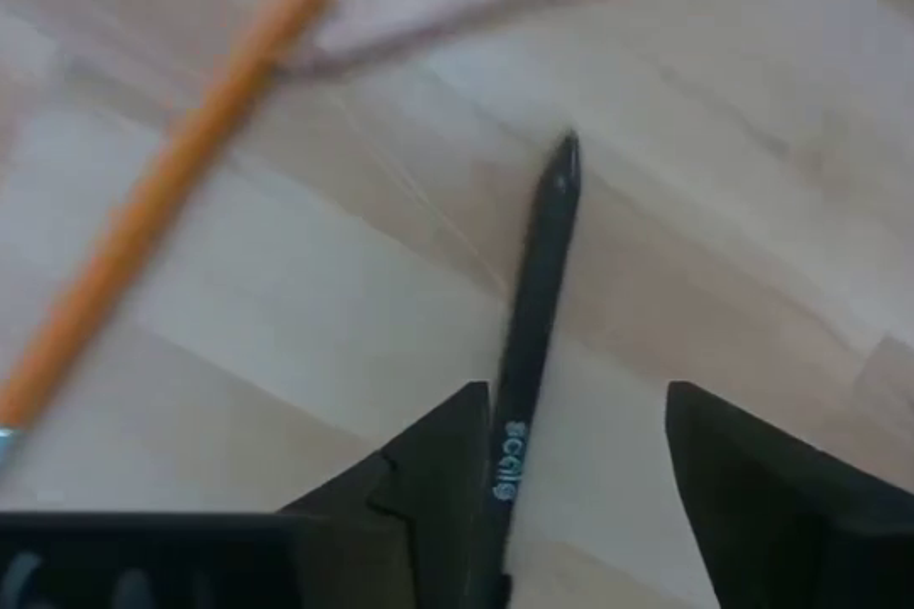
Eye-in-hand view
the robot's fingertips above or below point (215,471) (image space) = above
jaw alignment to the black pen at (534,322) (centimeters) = left 1 / up 1
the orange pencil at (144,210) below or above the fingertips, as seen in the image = above
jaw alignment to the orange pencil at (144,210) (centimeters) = left 9 / up 4
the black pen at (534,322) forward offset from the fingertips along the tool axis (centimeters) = 2
